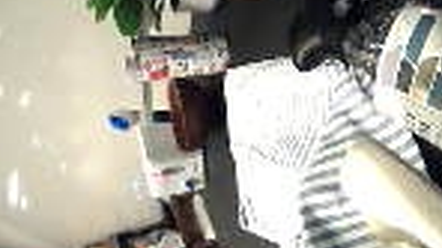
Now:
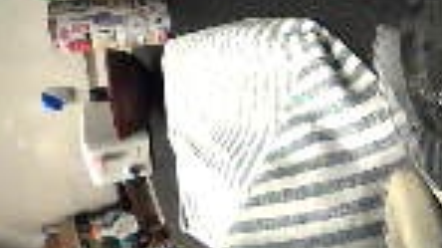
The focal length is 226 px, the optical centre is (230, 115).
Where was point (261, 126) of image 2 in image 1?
[312, 130]
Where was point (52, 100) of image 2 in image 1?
[119, 120]
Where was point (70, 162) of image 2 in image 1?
[120, 182]
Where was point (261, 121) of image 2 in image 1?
[312, 126]
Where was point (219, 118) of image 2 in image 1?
[278, 126]
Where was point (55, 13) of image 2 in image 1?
[139, 49]
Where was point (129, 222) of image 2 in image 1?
[174, 240]
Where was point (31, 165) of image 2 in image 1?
[83, 184]
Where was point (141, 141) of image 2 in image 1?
[198, 159]
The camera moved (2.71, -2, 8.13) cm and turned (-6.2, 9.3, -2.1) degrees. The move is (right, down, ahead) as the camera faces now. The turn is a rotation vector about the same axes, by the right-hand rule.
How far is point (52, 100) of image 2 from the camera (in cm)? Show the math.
Same point in image 1: (119, 120)
Lens distortion: too large to triangulate
Estimated depth ≈ 45.7 cm
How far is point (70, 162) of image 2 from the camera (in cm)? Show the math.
Same point in image 1: (120, 182)
Lens distortion: too large to triangulate
Estimated depth ≈ 115.0 cm
